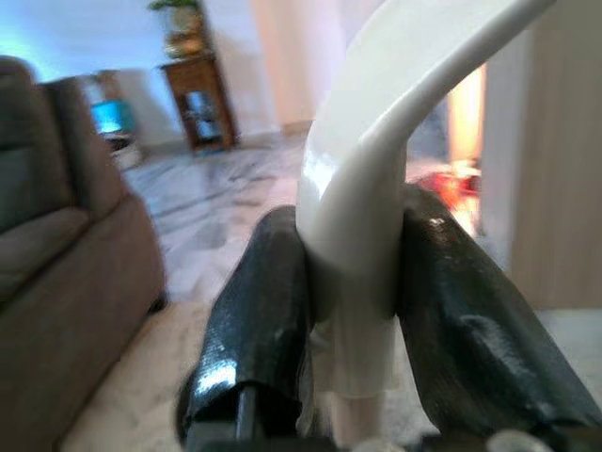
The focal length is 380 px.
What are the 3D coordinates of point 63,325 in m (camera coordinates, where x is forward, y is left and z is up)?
(0.931, 0.595, -0.255)

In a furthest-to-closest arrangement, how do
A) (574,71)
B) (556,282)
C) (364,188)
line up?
(556,282), (574,71), (364,188)

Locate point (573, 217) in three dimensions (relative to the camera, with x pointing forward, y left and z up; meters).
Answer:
(0.912, -0.638, 0.008)

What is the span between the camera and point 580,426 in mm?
73

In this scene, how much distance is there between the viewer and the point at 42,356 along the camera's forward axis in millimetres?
876

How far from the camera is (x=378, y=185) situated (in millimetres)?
64

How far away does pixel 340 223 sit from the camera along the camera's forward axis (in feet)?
0.220

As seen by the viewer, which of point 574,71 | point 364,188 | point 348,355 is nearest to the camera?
point 364,188

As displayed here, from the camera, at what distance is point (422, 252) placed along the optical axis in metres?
0.068

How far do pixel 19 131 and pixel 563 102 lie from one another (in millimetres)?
1237

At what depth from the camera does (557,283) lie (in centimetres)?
102.3

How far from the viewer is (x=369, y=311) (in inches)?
3.18

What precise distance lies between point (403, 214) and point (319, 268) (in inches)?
0.76

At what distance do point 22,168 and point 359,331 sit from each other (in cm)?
110.1

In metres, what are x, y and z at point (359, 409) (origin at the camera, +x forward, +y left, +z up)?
(0.111, -0.016, -0.054)

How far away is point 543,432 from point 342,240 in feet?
0.175

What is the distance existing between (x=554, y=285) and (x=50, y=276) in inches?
50.62

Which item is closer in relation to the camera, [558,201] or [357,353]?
[357,353]

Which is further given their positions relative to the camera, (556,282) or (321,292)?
(556,282)

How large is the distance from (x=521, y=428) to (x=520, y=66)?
3.098 ft

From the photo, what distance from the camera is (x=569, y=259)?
38.25 inches

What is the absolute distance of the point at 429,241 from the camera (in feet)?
0.225

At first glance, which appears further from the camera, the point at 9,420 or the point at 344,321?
the point at 9,420
